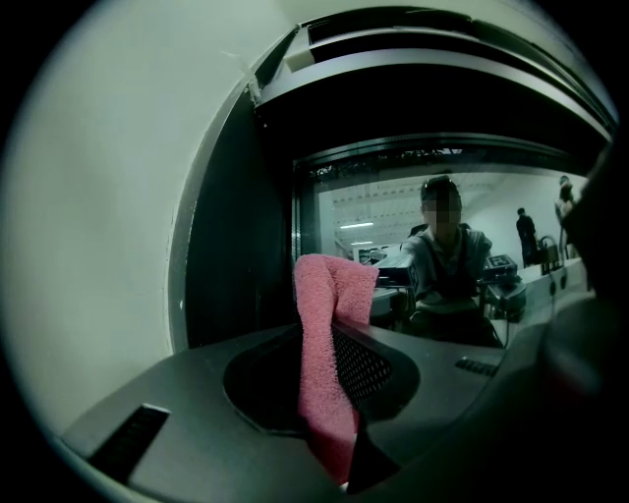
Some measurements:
Q1. Can you tell how far the pink cloth at 315,329 is from the camera, in centimetres? Roughly is fine.
A1. 7

Q2. Can you tell how far the spot at 314,271 is from the camera, in centimetres? Roughly is fine.
A2. 9

Q3. Can you tell how far the spot at 371,348 is from the camera, in centimetres? Roughly is fine.
A3. 5

Q4. Can you tell how far the spot at 422,362 is from the camera, in centimetres? Roughly is fine.
A4. 3

Q5. Can you tell how far the spot at 347,305 is from the camera, in centimetres? Roughly is fine.
A5. 9

